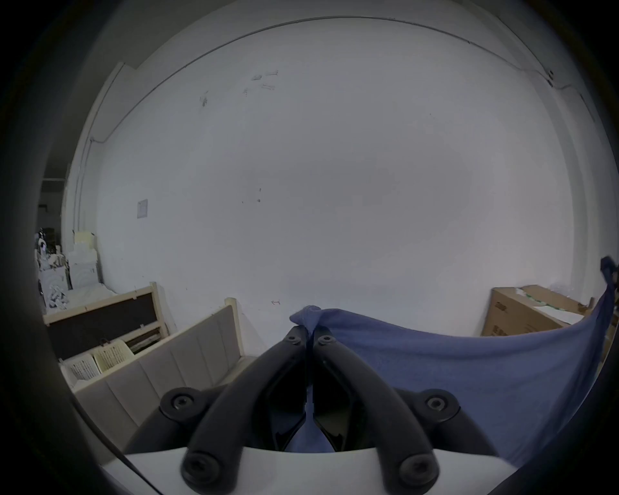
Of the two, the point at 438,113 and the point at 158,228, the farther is the point at 158,228.
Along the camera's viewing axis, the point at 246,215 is 94.2 cm out.
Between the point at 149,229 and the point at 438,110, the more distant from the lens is the point at 149,229.
